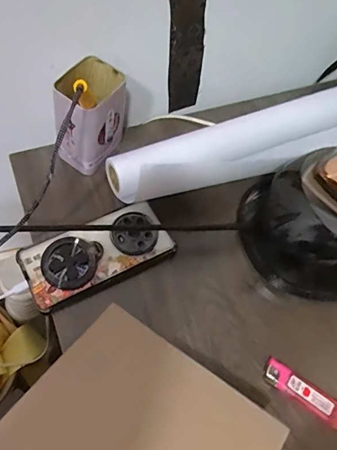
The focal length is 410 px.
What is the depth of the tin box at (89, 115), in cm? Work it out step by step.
Edge pixels: (90, 56), (90, 175)
Real size ~ 14.1 cm
Size in pixels = 175 - 56 = 119 px
Distance from the camera = focal length * real size / size in pixels = 410 * 14.1 / 119 = 48.6 cm
